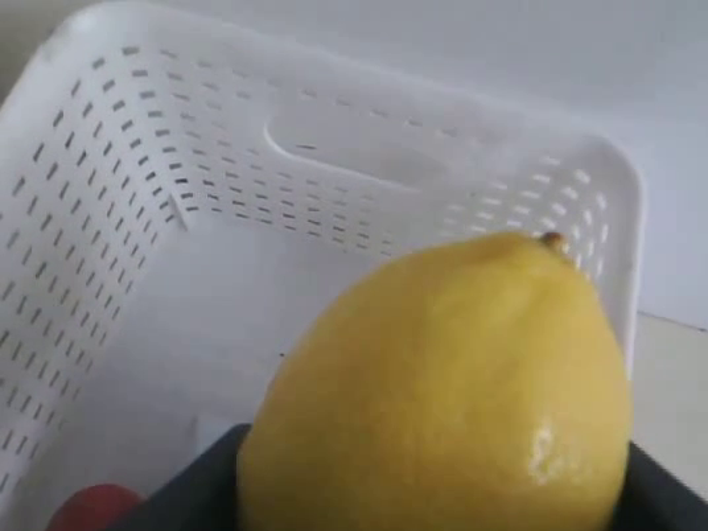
The planar move that aligns the end effector with the lemon seen at (x=436, y=437) is 0.0 inches right and 1.1 inches up.
In this image, the depth of the lemon seen at (x=436, y=437) is roughly 3.2 inches.
